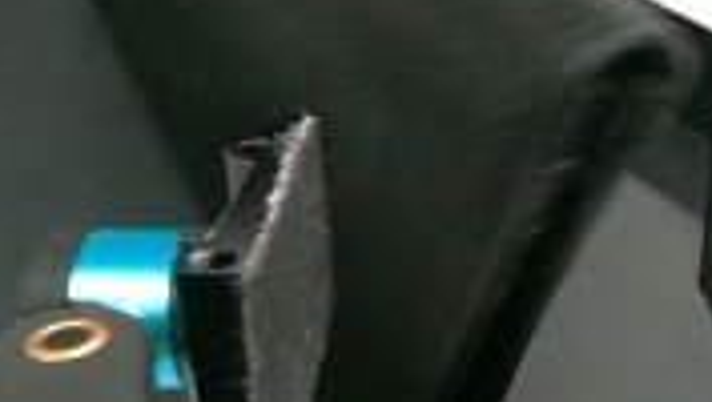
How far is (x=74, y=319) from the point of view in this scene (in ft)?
0.259

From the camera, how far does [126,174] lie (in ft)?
0.709

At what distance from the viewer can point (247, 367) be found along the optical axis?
0.263ft

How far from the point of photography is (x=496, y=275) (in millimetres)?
118

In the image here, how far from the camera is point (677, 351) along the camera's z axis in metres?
0.165

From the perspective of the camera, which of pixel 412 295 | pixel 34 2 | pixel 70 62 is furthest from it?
pixel 34 2

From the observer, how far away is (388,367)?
0.141 metres

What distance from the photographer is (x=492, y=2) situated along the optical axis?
114 mm

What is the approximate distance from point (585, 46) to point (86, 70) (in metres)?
0.176

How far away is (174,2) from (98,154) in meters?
0.046

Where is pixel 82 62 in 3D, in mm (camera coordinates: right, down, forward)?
(-73, -37, 248)

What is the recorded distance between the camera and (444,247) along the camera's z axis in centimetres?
12.4

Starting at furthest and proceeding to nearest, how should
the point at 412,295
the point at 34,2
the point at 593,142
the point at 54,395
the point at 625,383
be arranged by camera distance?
the point at 34,2
the point at 625,383
the point at 412,295
the point at 593,142
the point at 54,395

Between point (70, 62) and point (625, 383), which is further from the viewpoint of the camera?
point (70, 62)

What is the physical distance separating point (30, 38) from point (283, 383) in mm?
198

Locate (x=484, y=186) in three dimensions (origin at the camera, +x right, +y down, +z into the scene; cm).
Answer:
(1.7, -0.2, 11.6)

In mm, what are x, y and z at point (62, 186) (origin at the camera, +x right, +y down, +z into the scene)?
(-69, -3, 216)

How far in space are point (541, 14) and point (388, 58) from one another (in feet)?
0.106

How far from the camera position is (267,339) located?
0.278 feet

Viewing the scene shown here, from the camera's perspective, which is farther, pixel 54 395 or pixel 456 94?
pixel 456 94

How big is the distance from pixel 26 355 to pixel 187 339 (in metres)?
0.013

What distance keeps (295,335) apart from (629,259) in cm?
10.8

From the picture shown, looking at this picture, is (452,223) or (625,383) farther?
(625,383)
